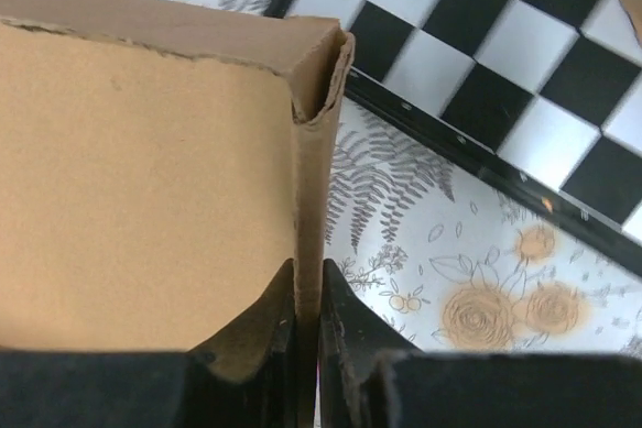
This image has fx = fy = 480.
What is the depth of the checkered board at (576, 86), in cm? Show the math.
True size ≈ 9.6 cm
Opposite edges: (518, 183), (624, 10)
Size in pixels = √((624 - 518)² + (183 - 10)²) = 203 px
Distance from the camera = focal length · true size / size in pixels = 480 · 9.6 / 203 = 22.7 cm
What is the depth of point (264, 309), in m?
0.098
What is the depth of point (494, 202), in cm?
27.3
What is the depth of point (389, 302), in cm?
29.7
